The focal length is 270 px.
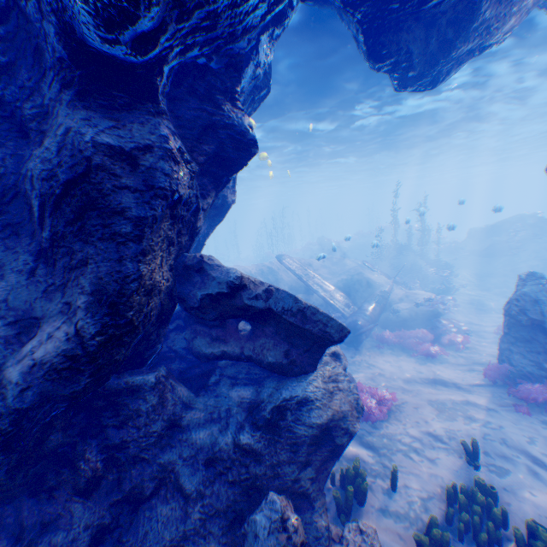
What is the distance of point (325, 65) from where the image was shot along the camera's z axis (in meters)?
12.2

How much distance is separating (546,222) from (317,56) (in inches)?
1075

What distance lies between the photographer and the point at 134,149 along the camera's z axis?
12.0 ft

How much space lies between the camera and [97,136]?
3412 mm

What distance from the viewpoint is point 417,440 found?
7.40 m

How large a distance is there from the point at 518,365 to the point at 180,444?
1091 cm

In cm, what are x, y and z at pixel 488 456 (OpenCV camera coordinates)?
(527, 450, 671)

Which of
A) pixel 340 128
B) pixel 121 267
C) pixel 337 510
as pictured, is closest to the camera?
pixel 121 267

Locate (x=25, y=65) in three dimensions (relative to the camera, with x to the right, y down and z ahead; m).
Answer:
(-3.36, -2.82, 3.70)

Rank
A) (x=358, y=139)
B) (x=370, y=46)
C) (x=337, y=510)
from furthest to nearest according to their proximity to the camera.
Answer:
(x=358, y=139), (x=370, y=46), (x=337, y=510)

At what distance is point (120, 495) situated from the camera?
407cm

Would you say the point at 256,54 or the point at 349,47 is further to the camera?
the point at 349,47

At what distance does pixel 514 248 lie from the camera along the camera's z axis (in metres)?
24.6

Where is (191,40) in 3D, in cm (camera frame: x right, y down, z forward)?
(-113, -319, 374)

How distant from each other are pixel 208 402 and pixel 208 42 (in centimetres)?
586

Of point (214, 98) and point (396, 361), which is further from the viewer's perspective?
point (396, 361)

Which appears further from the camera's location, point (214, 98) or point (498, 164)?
point (498, 164)

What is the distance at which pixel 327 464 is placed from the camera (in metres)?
5.02

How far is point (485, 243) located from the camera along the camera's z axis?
87.5 feet

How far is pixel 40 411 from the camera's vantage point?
3.34 meters

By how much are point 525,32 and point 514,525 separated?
16.9 m

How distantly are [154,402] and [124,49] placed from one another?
4.88m

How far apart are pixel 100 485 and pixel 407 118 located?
25044mm
